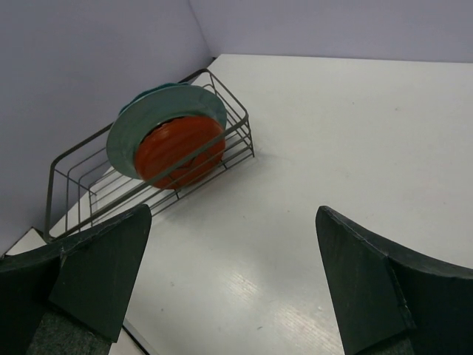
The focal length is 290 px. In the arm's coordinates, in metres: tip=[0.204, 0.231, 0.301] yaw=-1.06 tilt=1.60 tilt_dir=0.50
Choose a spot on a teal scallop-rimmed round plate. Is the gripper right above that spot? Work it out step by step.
Teal scallop-rimmed round plate: pixel (166, 103)
Where the gripper would land: (328, 339)
Offset right in the picture ≈ -0.152 m
Offset up in the picture ≈ 0.288 m
Picture right, in the arm's axes = (cos(yaw), sin(yaw)) = (cos(-1.06), sin(-1.06)) = (0.489, -0.872)
Picture up, in the arm's axes = (-sin(yaw), cos(yaw)) = (0.872, 0.489)
Move = offset right * picture right + offset up * picture up = -0.152 * (0.489, -0.872) + 0.288 * (0.872, 0.489) = (0.177, 0.273) m
Target = tip + move = (0.204, 0.231) + (0.177, 0.273) = (0.381, 0.504) m
Distance to move = sqrt(0.177^2 + 0.273^2) = 0.325 m
Lined up (within 0.02 m)? 0.325 >= 0.02, so no
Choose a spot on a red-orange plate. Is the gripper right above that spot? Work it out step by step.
Red-orange plate: pixel (179, 137)
Where the gripper would land: (328, 339)
Offset right in the picture ≈ -0.156 m
Offset up in the picture ≈ 0.266 m
Picture right, in the arm's axes = (cos(yaw), sin(yaw)) = (cos(-1.06), sin(-1.06)) = (0.489, -0.872)
Picture up, in the arm's axes = (-sin(yaw), cos(yaw)) = (0.872, 0.489)
Move = offset right * picture right + offset up * picture up = -0.156 * (0.489, -0.872) + 0.266 * (0.872, 0.489) = (0.156, 0.266) m
Target = tip + move = (0.204, 0.231) + (0.156, 0.266) = (0.360, 0.497) m
Distance to move = sqrt(0.156^2 + 0.266^2) = 0.308 m
Lined up (within 0.02 m)? 0.308 >= 0.02, so no
